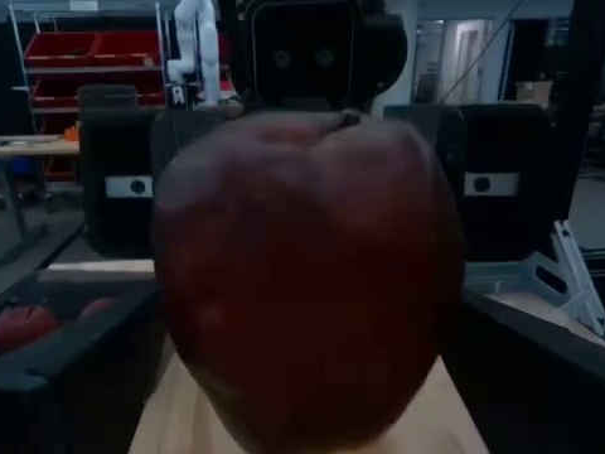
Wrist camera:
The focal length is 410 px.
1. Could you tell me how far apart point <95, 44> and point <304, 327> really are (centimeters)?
379.7 centimeters
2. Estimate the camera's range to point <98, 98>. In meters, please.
2.971 meters
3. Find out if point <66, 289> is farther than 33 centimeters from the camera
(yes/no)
yes
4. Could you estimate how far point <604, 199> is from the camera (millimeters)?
3587 millimeters
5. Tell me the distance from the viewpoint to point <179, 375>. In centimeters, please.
42.6 centimeters
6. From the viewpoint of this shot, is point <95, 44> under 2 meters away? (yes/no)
no
